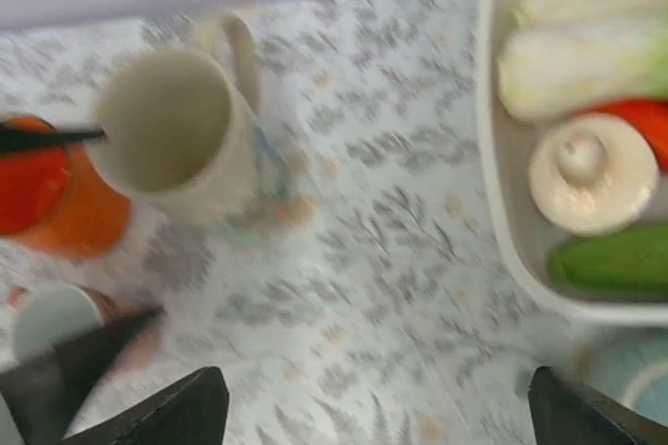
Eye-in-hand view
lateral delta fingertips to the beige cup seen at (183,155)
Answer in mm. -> 132 to the left
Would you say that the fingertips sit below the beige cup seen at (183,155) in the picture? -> yes
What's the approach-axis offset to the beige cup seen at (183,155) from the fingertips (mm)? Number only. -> 260
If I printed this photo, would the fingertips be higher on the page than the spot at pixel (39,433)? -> yes
